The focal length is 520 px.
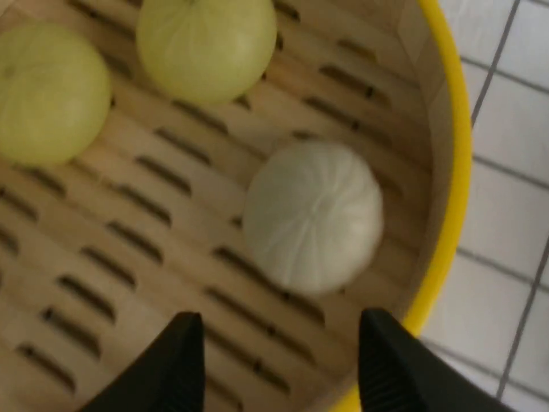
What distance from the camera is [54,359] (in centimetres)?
21.8

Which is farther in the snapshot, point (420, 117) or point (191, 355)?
point (420, 117)

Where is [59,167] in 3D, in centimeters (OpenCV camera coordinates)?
(-10.1, -1.8, 24.3)

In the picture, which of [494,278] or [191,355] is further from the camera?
[494,278]

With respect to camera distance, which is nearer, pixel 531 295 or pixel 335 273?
pixel 335 273

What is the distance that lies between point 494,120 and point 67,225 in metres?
0.212

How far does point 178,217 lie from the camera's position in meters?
0.236

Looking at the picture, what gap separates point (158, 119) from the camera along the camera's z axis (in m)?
0.249

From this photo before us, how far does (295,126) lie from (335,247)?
71 millimetres

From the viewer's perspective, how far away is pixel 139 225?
23.6cm

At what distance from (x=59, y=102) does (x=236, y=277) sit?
10.4 centimetres

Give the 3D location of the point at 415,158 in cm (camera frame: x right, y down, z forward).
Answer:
(6.2, -2.1, 23.0)

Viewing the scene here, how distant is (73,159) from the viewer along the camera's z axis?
9.64 inches

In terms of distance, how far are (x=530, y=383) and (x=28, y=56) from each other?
0.845 feet

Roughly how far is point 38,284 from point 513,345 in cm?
21.5

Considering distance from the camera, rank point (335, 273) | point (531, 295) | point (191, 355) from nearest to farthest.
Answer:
point (191, 355) < point (335, 273) < point (531, 295)

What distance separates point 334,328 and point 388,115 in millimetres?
97

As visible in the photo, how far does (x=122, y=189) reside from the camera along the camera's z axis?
241mm

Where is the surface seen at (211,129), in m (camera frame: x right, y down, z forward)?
(-0.030, -0.036, 0.245)

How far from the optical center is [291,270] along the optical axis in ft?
0.653

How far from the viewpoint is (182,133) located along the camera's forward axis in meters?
0.246

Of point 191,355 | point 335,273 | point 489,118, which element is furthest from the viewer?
point 489,118

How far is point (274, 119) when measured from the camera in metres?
0.244
